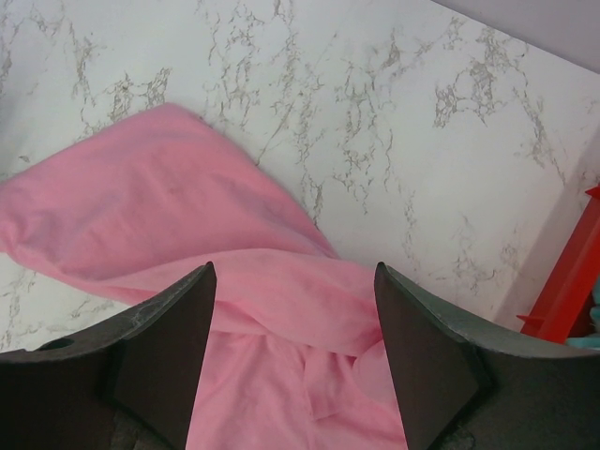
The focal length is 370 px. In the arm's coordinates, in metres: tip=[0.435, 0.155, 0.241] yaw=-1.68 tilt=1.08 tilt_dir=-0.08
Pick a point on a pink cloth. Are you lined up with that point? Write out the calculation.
Pink cloth: at (153, 199)
Spot straight below the gripper: (305, 293)
Gap right in the image ≈ -0.155 m
Gap up in the image ≈ 0.097 m
Image right, in the arm's axes = (cos(yaw), sin(yaw)) = (cos(-1.68), sin(-1.68)) = (-0.109, -0.994)
Image up, in the arm's axes = (-sin(yaw), cos(yaw)) = (0.994, -0.109)
Move = gap right × image right + gap up × image up = -0.155 × (-0.109, -0.994) + 0.097 × (0.994, -0.109) = (0.113, 0.143) m
Goal = tip + move = (0.435, 0.155) + (0.113, 0.143) = (0.548, 0.298) m
Distance to move = √(0.113² + 0.143²) = 0.182 m
Lined up (within 0.02 m)? 0.182 ≥ 0.02, so no
